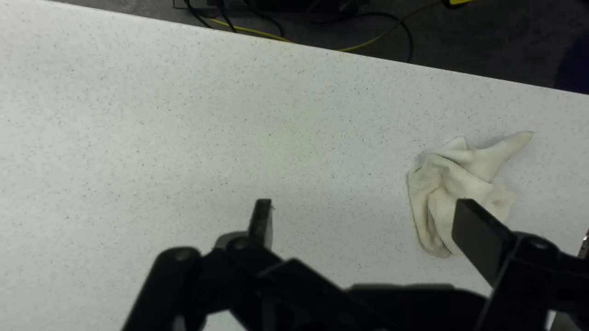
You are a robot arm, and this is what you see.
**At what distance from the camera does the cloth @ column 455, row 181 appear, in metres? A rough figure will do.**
0.46 metres or so.

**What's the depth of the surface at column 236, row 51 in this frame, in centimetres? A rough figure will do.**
40 centimetres.

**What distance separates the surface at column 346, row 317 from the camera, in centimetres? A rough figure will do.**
It's about 7 centimetres away.

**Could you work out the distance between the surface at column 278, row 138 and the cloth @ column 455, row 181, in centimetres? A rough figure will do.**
Somewhere around 25 centimetres.

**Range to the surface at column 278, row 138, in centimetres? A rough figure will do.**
I'd say 43 centimetres.

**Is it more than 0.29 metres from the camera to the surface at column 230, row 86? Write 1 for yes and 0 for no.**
1

